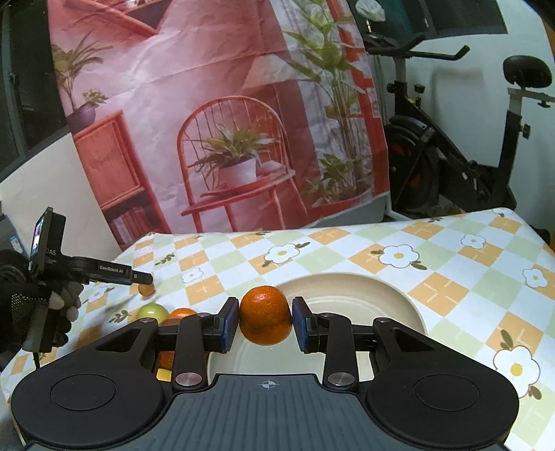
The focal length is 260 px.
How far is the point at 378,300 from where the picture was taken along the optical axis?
24.0 cm

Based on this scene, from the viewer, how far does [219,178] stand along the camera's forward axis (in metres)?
0.909

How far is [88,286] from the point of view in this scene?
50.0 cm

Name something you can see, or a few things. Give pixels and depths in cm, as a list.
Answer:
- bright orange (265, 315): 13.0 cm
- cream plate (399, 298): 22.1 cm

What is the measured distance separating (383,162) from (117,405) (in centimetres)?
128.9

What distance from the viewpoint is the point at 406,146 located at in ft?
3.406

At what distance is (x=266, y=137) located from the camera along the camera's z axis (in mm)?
908

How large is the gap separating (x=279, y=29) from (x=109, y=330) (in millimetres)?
1083

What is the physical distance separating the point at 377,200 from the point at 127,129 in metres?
1.131

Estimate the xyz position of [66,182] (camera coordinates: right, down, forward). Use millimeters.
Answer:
(-946, -287, 939)

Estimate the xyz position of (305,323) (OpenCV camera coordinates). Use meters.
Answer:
(0.016, 0.033, 0.104)

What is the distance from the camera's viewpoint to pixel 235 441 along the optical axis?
0.125 ft

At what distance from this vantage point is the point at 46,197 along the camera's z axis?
36.02 inches

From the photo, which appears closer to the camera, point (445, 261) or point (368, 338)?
point (368, 338)

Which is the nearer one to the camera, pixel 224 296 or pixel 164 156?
pixel 224 296

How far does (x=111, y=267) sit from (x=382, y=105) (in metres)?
1.303

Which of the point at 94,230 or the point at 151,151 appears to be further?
the point at 94,230

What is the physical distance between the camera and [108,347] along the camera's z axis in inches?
2.72
